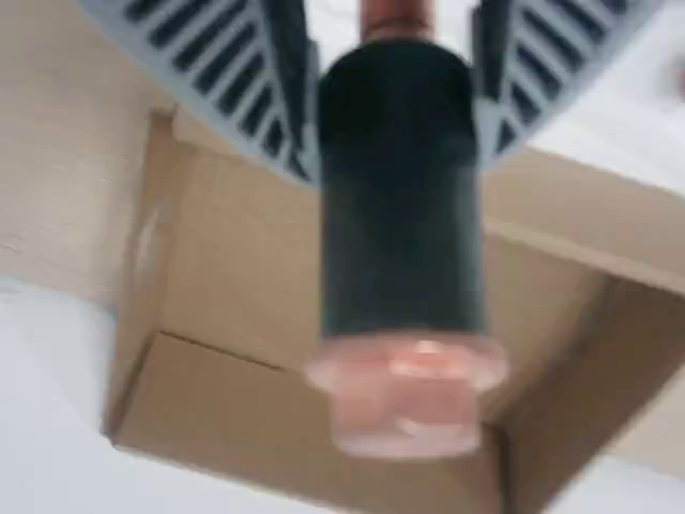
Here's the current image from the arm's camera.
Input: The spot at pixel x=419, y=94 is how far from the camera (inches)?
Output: Estimated at 4.2 inches.
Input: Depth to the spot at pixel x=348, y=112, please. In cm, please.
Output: Roughly 11.0 centimeters.
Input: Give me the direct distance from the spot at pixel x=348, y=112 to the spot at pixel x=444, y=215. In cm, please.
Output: About 3.2 centimeters, straight-line.
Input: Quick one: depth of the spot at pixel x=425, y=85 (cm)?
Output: Maybe 10.9 centimeters.
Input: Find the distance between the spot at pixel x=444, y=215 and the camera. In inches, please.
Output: I'd say 4.0 inches.
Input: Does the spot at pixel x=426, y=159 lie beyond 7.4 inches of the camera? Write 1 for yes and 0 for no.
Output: 0
